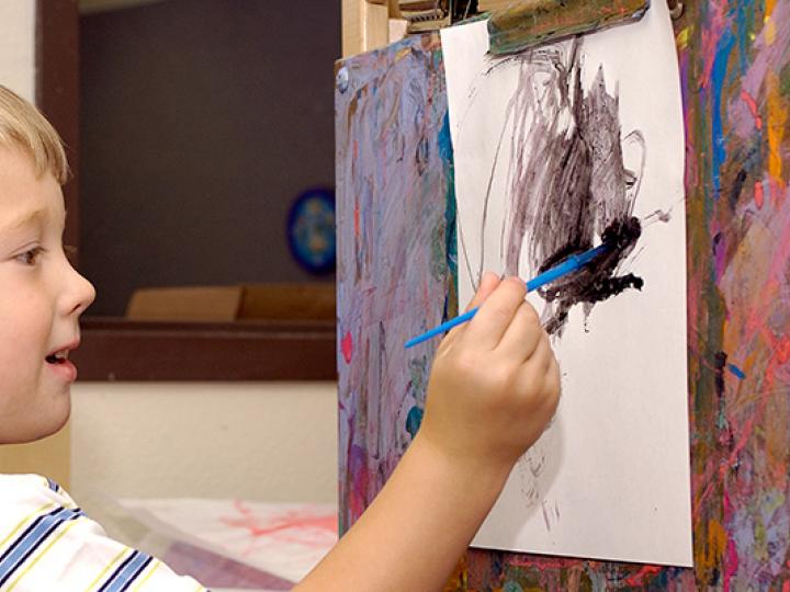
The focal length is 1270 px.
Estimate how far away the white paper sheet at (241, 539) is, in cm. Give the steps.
Edge pixels: (120, 507), (336, 516)
Physical size ≈ 26.0 cm
Size in the image = √((336 - 120)² + (516 - 507)²) = 216 px
Distance = focal length × physical size / size in the image = 1270 × 26.0 / 216 = 152.9 cm
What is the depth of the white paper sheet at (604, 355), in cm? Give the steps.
Edge pixels: (558, 41), (594, 560)
Physical size ≈ 32.3 cm
Size in the image = √((594 - 558)² + (560 - 41)²) = 520 px
Distance = focal length × physical size / size in the image = 1270 × 32.3 / 520 = 78.9 cm
